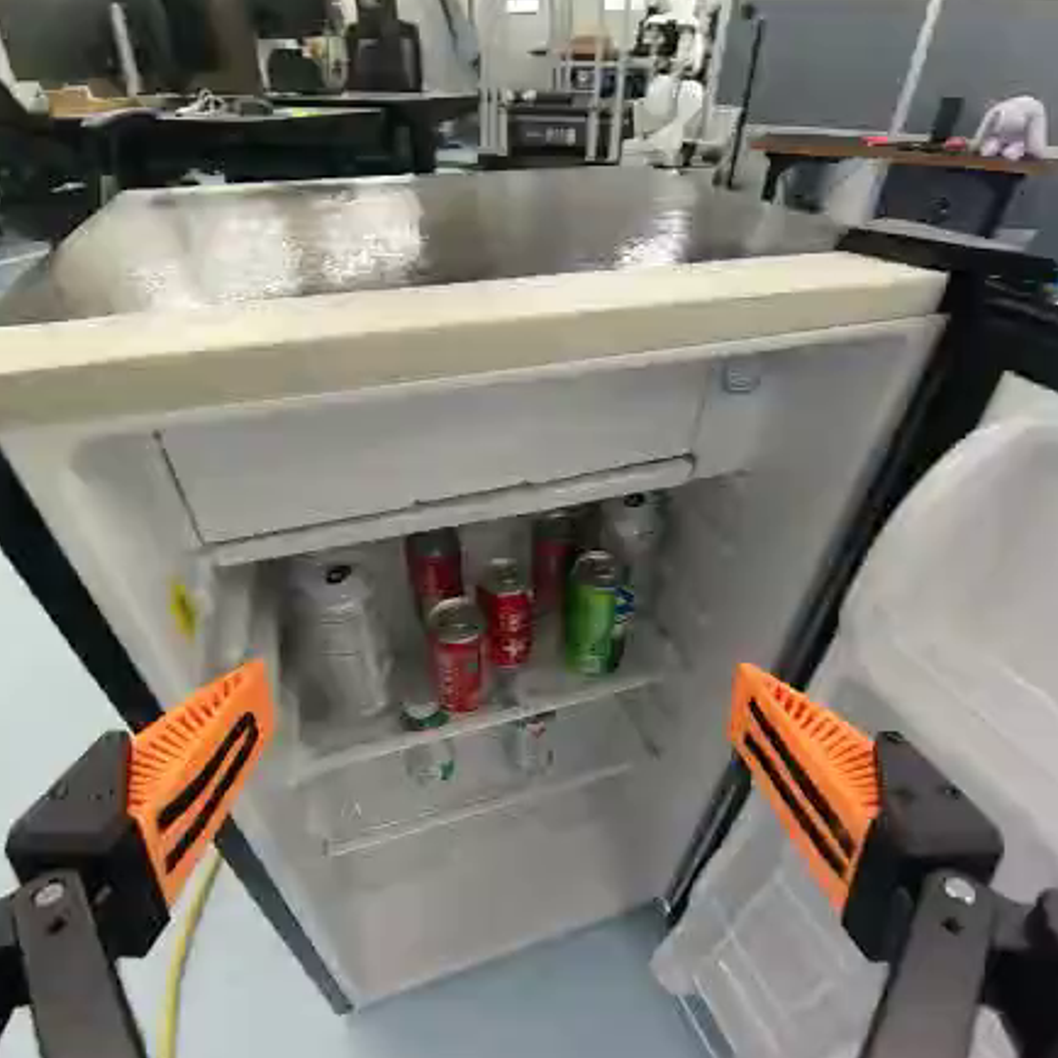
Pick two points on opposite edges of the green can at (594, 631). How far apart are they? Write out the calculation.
Actual size: about 12.1 cm
Edge pixels: (594, 552), (594, 674)
Size in the image = 674 - 552 = 122 px
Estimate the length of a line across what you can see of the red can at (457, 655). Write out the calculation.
Actual size: about 10.6 cm
Edge pixels: (454, 598), (460, 710)
Size in the image = sqrt((460 - 454)^2 + (710 - 598)^2) = 112 px
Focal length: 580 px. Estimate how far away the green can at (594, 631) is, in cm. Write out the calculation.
Depth = focal length * actual size / size in the image = 580 * 12.1 / 122 = 57.5 cm
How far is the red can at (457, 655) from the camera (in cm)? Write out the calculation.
Depth = focal length * actual size / size in the image = 580 * 10.6 / 112 = 54.9 cm
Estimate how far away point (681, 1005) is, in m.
0.692
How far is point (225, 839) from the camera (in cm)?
40.4
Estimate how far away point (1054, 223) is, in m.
2.443
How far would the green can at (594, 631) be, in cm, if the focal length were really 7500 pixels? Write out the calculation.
Depth = focal length * actual size / size in the image = 7500 * 12.1 / 122 = 743.9 cm
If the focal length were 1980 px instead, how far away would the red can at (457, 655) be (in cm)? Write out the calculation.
Depth = focal length * actual size / size in the image = 1980 * 10.6 / 112 = 187.4 cm
